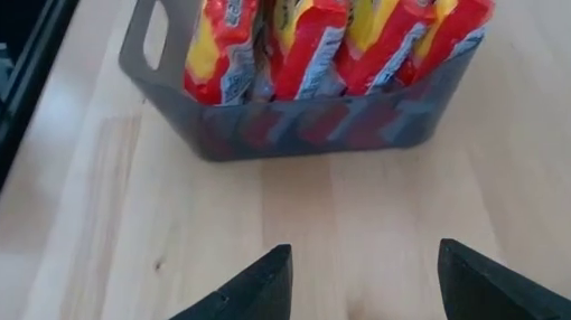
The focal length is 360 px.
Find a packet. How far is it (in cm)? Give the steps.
Location: (220, 67)
Opposite edges: (189, 50), (252, 53)
Apparent size = √((252 − 189)² + (53 − 50)²) = 63 px
Physical size ≈ 3.4 cm
Depth = focal length × physical size ÷ apparent size = 360 × 3.4 ÷ 63 = 19.4 cm
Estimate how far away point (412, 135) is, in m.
0.235
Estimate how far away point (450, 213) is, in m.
0.216
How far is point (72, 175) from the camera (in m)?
0.250
